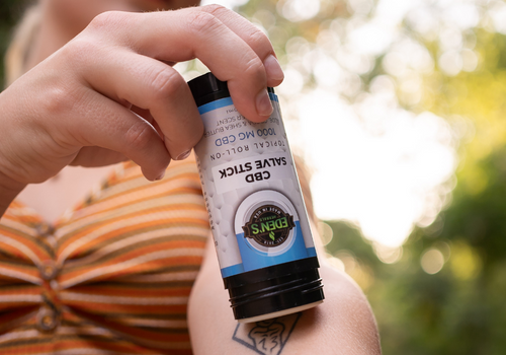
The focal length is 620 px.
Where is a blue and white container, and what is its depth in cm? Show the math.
Position in the image: (255, 209)
Edges: (211, 73), (283, 314)
Span in pixels = sqrt((283 - 211)**2 + (314 - 73)**2) = 252 px
True span ~ 10.6 cm
Distance = focal length * true span / span in pixels = 620 * 10.6 / 252 = 26.1 cm
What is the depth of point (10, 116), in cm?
26.5
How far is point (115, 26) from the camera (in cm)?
25.3
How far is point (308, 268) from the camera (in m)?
0.26
